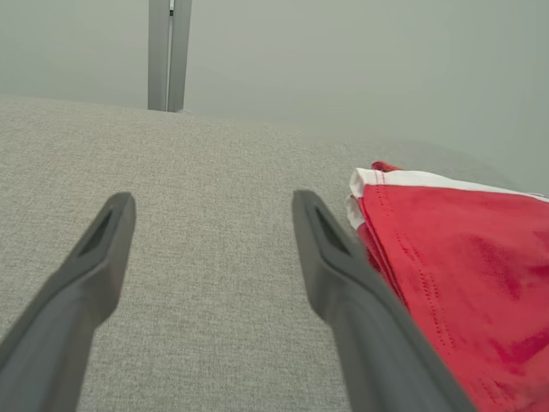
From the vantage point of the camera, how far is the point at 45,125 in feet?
1.161

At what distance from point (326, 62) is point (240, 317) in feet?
1.869

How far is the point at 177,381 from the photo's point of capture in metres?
0.197

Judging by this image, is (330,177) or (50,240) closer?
(50,240)

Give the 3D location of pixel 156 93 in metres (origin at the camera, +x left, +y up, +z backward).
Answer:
(0.215, 0.208, -0.690)

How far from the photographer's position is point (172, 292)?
0.233 metres

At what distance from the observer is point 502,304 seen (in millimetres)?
233

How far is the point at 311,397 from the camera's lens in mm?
211

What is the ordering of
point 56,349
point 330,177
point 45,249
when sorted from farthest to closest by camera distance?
point 330,177, point 45,249, point 56,349

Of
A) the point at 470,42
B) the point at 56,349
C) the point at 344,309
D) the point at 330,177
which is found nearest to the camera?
the point at 56,349

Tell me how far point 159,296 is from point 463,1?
67.6 centimetres

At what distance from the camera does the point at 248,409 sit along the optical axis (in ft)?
0.647

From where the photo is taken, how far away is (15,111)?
0.367 meters

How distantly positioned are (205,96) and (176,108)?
0.195 feet

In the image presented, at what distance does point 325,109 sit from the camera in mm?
751

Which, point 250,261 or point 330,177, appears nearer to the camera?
point 250,261

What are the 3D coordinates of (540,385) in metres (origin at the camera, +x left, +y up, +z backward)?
(-0.117, -0.080, -0.203)

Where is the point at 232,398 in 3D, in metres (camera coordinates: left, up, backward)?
(0.021, -0.094, -0.199)

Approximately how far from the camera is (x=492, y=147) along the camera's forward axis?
828mm

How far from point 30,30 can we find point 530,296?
2.436 feet

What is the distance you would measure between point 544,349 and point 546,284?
0.156ft

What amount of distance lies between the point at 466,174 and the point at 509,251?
249 millimetres
